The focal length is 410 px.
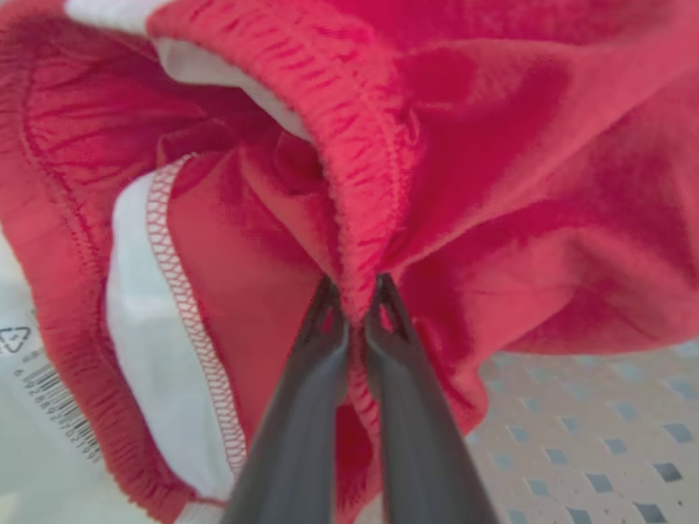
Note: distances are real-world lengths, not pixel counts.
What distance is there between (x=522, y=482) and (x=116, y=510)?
0.148m

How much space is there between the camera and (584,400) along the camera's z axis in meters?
0.132

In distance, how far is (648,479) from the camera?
11.2cm

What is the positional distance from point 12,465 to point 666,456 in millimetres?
207

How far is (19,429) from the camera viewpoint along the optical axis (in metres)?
0.138

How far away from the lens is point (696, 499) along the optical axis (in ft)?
0.336

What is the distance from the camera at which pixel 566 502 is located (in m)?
0.125

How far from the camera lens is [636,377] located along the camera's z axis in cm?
11.9

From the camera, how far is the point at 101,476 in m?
0.150

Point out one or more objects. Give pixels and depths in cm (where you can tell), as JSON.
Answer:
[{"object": "clothing", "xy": [586, 171]}, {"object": "barcode label", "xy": [49, 394], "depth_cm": 13.9}]

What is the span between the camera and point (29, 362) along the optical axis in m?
0.136

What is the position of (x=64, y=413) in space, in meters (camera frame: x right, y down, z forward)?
(-0.097, 0.052, 0.142)

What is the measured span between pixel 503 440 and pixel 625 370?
50mm

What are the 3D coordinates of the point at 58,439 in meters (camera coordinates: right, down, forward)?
(-0.100, 0.061, 0.143)
